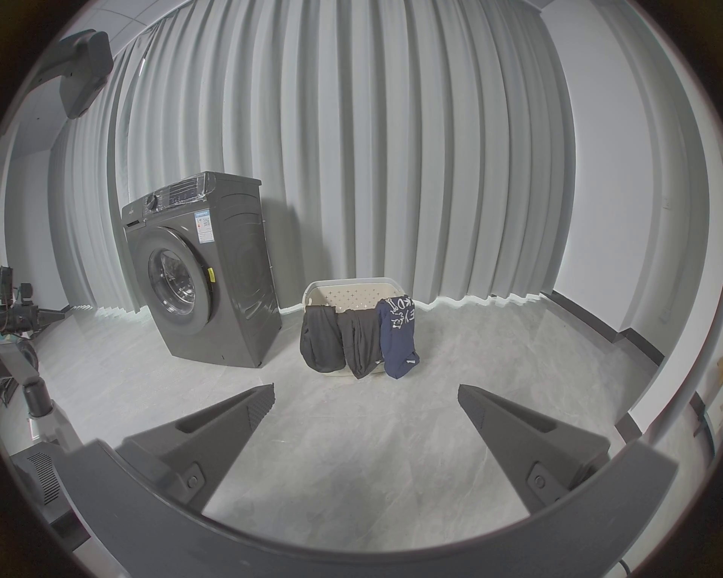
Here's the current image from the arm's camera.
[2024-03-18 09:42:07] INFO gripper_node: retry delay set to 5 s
(1) 100 cm: is the dark grey front-loading washing machine at (200, 267) farther than that from the camera?
Solution: no
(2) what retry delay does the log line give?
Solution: the retry delay is 5 s.
(3) What is the distance between the navy printed garment at (397, 335) and the cream perforated laundry basket at (348, 288), measured point to point? Use centimeters.
Solution: 34.6 cm
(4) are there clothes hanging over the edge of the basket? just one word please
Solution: yes
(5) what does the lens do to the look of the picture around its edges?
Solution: it has a strong fisheye distortion, with dark rounded corners.
(6) In this image, is the cream perforated laundry basket at (348, 288) over 40 cm away from the camera?
Solution: yes
(7) closest to cam between the spot at (476, 242) and the navy printed garment at (397, 335)?
Solution: the navy printed garment at (397, 335)
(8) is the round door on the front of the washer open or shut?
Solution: the washer's round door is shut.
